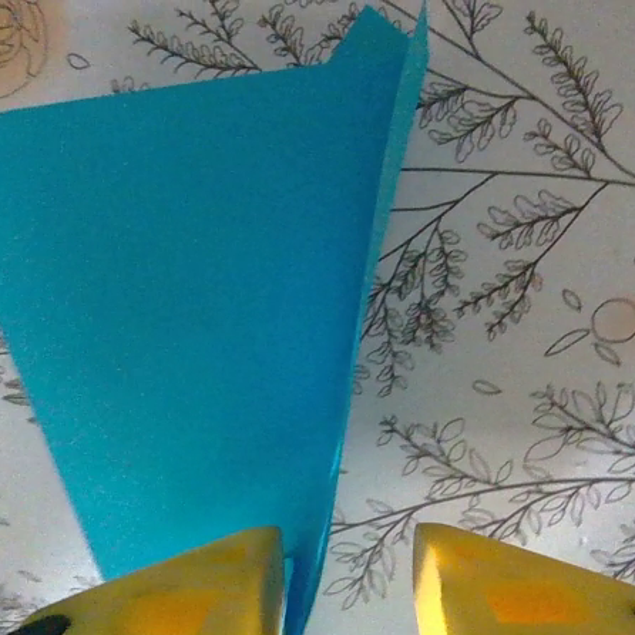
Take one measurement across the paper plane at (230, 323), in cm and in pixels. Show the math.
Actual size ≈ 11.9 cm
Edge pixels: (169, 87), (307, 616)
Size in the image = √((307 − 169)² + (616 − 87)²) = 547 px
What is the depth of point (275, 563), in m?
0.09
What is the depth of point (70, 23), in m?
0.11
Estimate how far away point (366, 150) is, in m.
0.10
